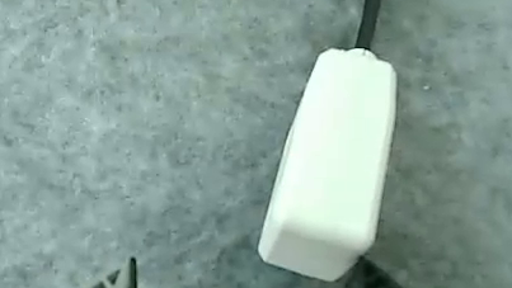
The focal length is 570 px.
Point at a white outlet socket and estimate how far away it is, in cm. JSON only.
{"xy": [332, 164], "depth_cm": 12.5}
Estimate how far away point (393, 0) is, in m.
0.165
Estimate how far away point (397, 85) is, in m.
0.162
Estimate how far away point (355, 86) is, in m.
0.134
